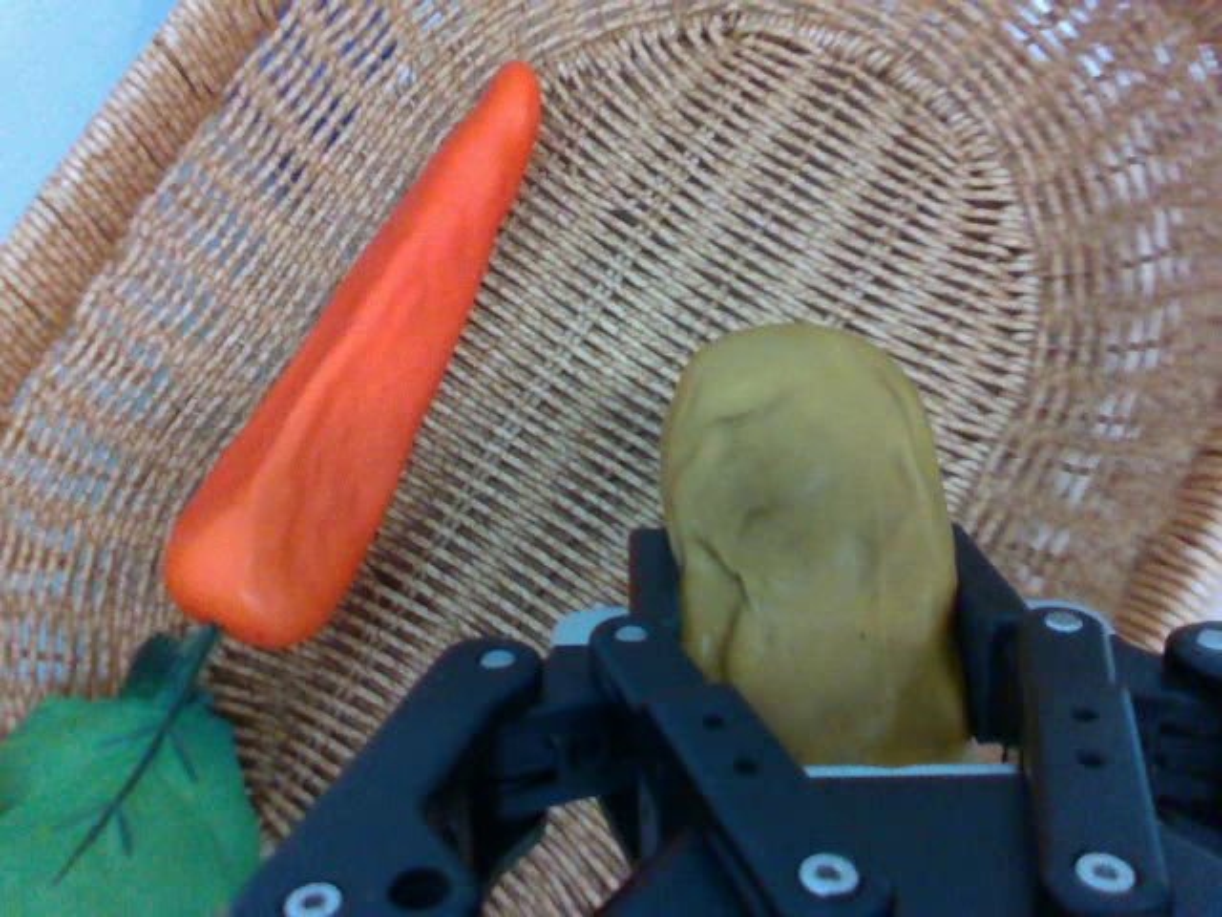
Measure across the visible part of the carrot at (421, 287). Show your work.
Actual size: about 16.5 cm
Edge pixels: (219, 624), (539, 92)
Apparent size = sqrt((539 - 219)^2 + (624 - 92)^2) = 621 px
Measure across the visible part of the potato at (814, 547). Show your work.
Actual size: about 4.0 cm
Edge pixels: (679, 561), (950, 534)
Apparent size = sqrt((950 - 679)^2 + (561 - 534)^2) = 272 px
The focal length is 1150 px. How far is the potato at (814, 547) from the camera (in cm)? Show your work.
Distance = focal length * actual size / apparent size = 1150 * 4.0 / 272 = 16.9 cm
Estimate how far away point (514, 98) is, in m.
0.315
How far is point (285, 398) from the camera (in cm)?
27.7
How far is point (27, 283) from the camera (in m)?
0.273
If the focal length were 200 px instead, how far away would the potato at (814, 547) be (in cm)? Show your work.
Distance = focal length * actual size / apparent size = 200 * 4.0 / 272 = 2.9 cm
